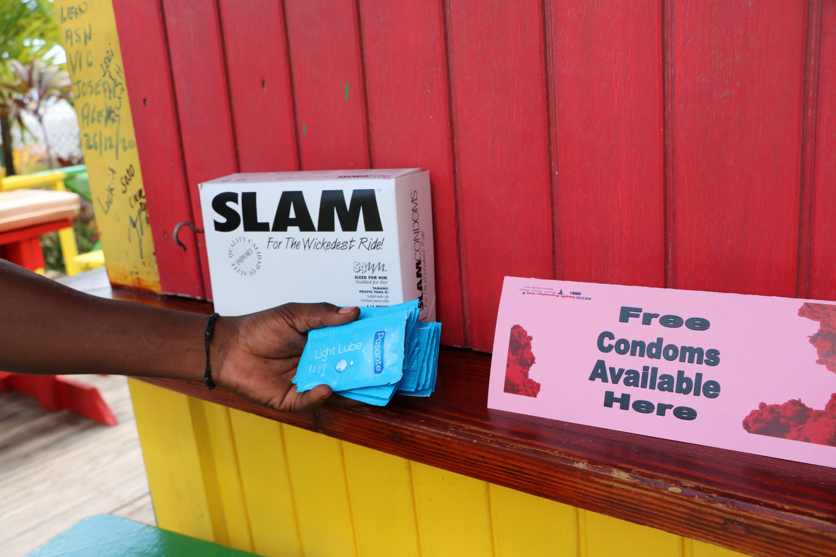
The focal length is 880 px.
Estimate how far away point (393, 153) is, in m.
0.718
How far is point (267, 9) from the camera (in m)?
0.751
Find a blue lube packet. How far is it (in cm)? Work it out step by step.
Location: (354, 354)
Edge pixels: (293, 378), (405, 336)
Size in the image = sqrt((405 - 293)^2 + (378 - 336)^2) = 120 px
Real size ≈ 8.5 cm
Distance = focal length * real size / size in the image = 880 * 8.5 / 120 = 62.3 cm
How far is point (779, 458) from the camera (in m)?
0.545
